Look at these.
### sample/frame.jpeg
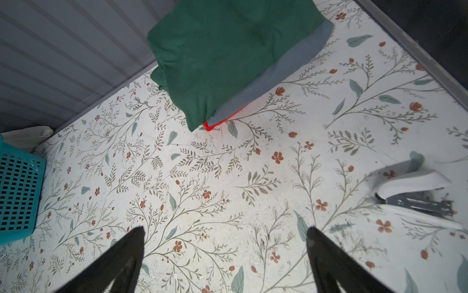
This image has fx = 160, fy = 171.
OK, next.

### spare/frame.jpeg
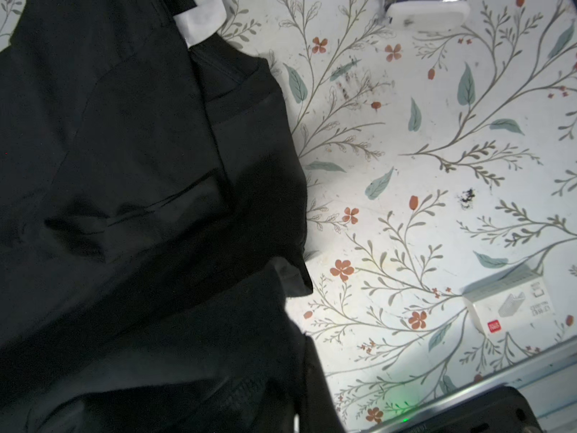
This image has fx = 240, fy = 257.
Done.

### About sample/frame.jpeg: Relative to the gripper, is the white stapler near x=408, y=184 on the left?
no

